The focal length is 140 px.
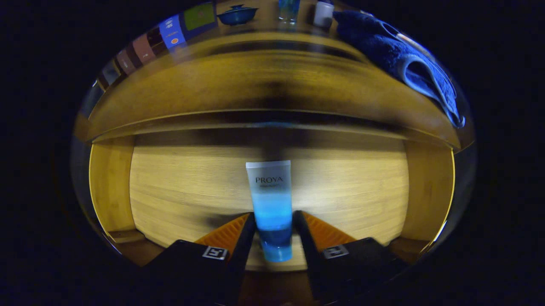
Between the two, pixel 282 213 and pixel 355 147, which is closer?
pixel 282 213

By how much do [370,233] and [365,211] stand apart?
4.7 cm

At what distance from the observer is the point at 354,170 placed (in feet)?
0.526

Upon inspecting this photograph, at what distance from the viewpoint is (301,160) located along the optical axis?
0.162 m

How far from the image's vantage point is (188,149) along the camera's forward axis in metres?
0.164

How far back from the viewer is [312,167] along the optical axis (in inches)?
6.35

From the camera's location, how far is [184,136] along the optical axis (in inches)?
6.60

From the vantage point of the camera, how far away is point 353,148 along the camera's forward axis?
0.168 m

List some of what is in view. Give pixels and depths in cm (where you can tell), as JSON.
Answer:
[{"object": "open wooden drawer", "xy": [179, 195], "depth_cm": 14.9}, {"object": "white-and-blue tube", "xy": [271, 199], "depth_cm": 12.9}, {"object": "glass", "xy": [288, 10]}, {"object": "blue towel", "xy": [404, 55]}, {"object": "white container", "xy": [323, 13]}, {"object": "blue lidded bowl", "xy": [237, 15]}]

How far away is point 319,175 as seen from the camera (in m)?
0.159

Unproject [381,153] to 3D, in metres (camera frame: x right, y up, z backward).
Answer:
(0.159, 0.009, -0.167)

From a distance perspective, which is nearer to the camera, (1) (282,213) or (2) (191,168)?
(1) (282,213)

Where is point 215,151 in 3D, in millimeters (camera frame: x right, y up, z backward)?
(-77, 11, -165)

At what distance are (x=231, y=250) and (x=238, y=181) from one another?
0.095 meters

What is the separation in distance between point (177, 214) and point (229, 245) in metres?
0.125

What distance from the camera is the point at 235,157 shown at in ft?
0.534

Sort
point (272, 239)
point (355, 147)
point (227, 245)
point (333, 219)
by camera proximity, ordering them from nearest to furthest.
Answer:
1. point (227, 245)
2. point (272, 239)
3. point (333, 219)
4. point (355, 147)

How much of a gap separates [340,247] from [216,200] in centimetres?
14.2
